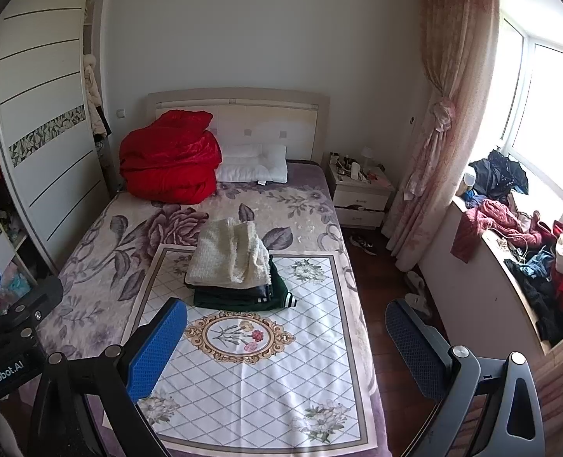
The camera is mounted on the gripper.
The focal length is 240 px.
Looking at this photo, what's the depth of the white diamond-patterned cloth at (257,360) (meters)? approximately 0.855 meters
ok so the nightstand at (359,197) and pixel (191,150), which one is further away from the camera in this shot the nightstand at (359,197)
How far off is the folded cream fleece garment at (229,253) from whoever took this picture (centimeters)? approximately 96.8 centimeters
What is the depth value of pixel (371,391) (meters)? approximately 0.779 meters
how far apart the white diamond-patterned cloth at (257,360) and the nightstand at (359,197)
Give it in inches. approximately 68.6 inches
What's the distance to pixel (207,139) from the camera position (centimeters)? approximately 168.4 centimeters
